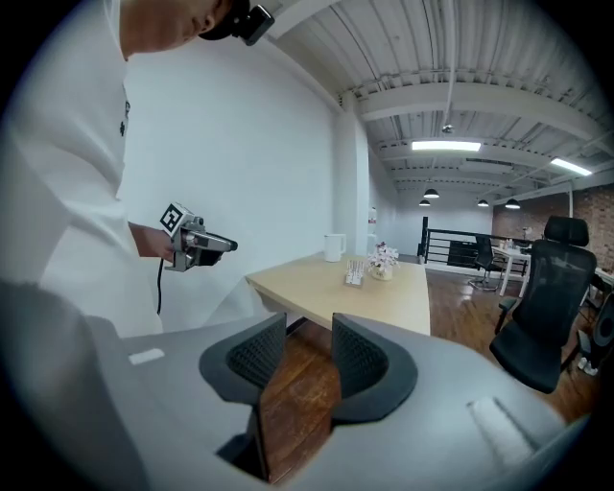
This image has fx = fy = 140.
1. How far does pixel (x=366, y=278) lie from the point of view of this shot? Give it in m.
about 0.84 m
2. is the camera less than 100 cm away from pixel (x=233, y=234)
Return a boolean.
true
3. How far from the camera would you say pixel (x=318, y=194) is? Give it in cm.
about 144 cm
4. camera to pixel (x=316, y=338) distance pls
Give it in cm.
about 125 cm
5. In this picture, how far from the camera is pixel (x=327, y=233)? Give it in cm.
about 163 cm
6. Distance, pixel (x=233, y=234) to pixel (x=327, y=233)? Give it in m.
about 1.05 m
